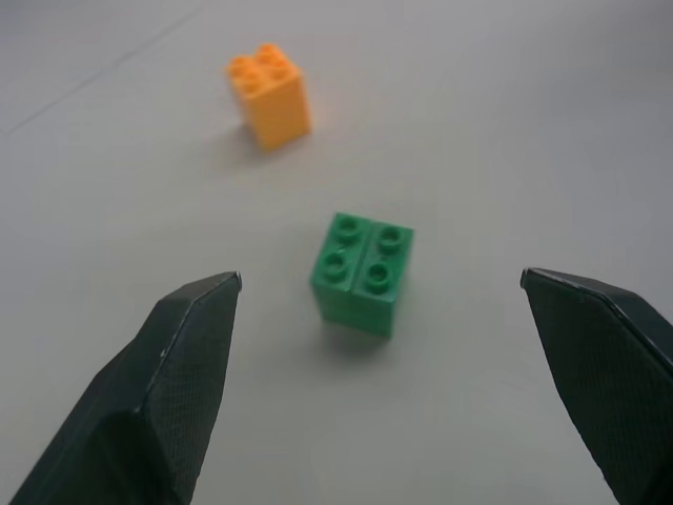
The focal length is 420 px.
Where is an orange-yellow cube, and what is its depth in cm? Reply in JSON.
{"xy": [267, 83], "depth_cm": 19.8}
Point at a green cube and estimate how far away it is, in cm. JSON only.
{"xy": [359, 270], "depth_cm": 14.7}
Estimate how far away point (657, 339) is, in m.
0.06
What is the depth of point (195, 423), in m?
0.07
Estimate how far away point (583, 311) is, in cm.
7.6
